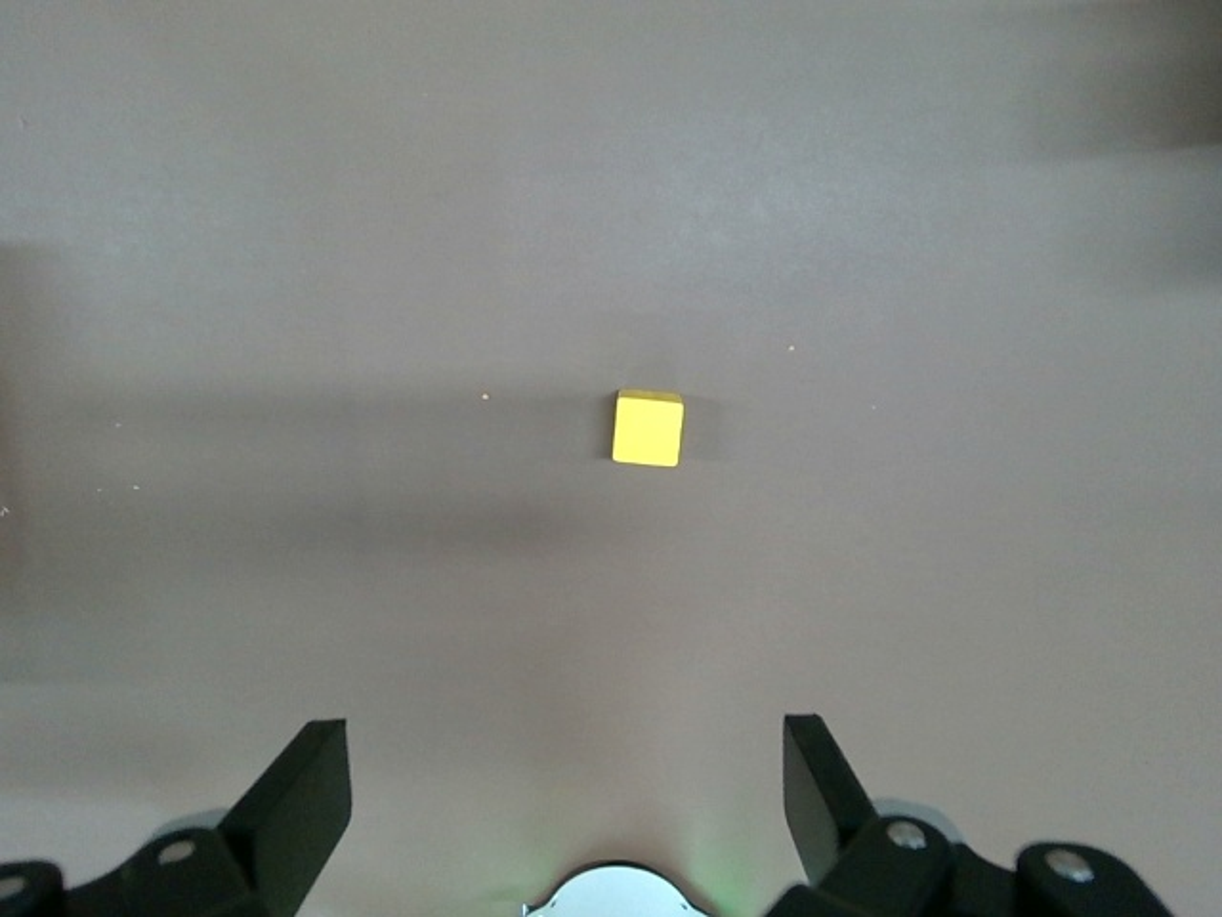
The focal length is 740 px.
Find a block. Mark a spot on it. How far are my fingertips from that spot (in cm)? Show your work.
Where the fingertips would meet: at (567, 730), depth ≈ 16.4 cm
Block: at (646, 415), depth ≈ 55.2 cm
Forward = object depth − fingertip depth = 55.2 − 16.4 = 38.8 cm
Right of the fingertips ≈ 3.4 cm
Down from the fingertips ≈ -9.4 cm
Total distance = √(forward² + right² + down²) = √(38.8² + 3.4² + (-9.4)²) = 40.1 cm
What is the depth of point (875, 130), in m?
0.540
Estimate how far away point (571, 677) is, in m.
0.662
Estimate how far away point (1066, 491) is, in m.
0.602
